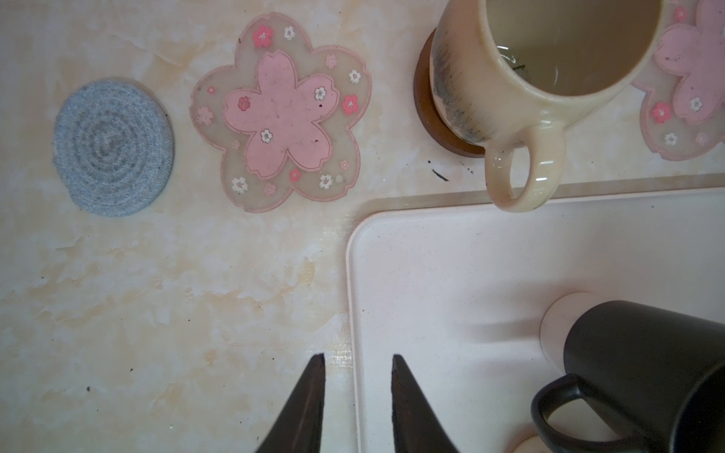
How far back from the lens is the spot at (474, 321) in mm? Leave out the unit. 215
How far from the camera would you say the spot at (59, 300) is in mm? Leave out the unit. 230
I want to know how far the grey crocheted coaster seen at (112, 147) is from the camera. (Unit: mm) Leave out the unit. 217
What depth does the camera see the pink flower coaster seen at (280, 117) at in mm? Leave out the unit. 216
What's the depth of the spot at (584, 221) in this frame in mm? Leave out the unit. 208
